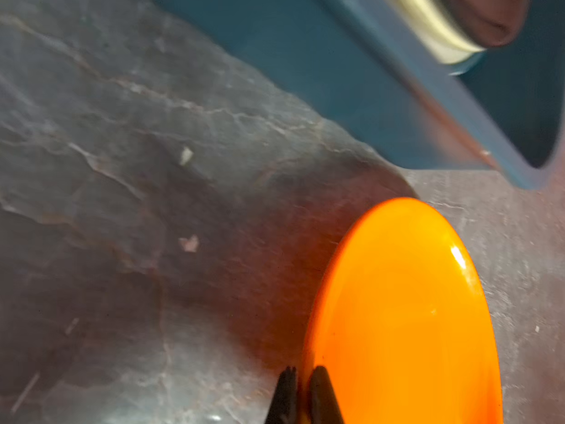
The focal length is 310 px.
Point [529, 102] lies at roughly 15 cm from the camera.
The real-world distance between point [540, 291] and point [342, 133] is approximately 35 cm.
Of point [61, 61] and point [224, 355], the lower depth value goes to point [61, 61].
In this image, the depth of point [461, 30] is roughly 10 cm.
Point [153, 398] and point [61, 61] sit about 10 cm from each other.
